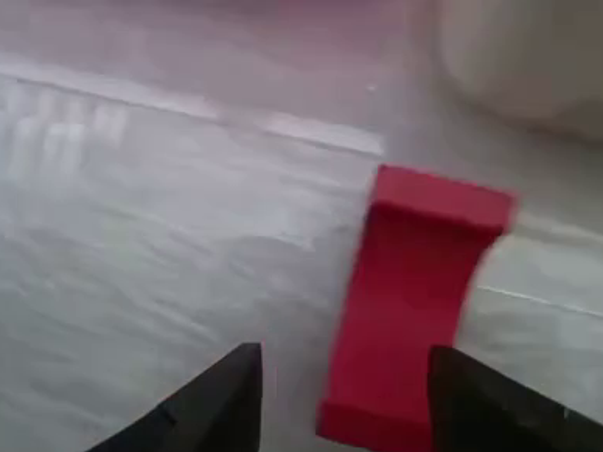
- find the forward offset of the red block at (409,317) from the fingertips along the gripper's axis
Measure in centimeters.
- 1.4 centimeters.
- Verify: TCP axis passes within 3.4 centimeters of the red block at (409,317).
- Yes.
